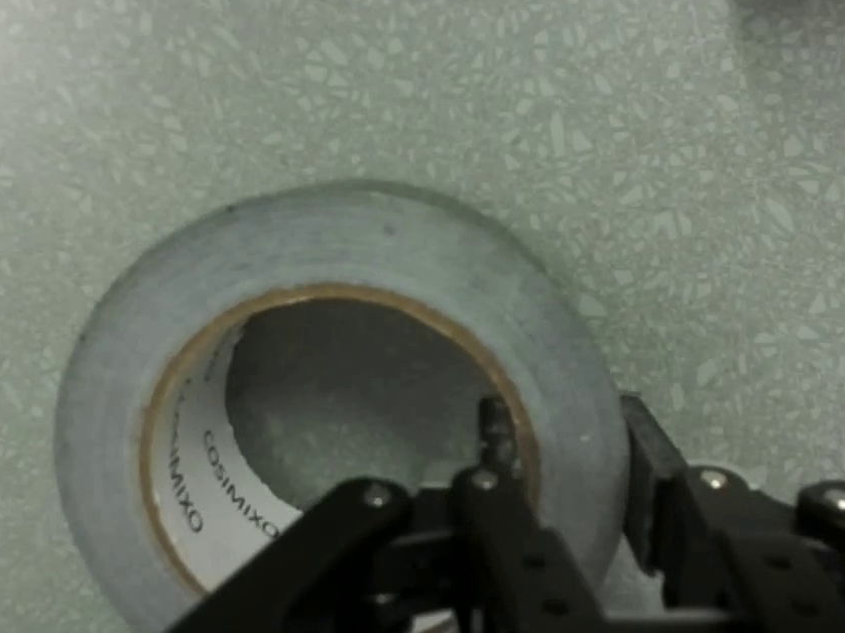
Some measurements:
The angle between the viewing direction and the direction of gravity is 13°.
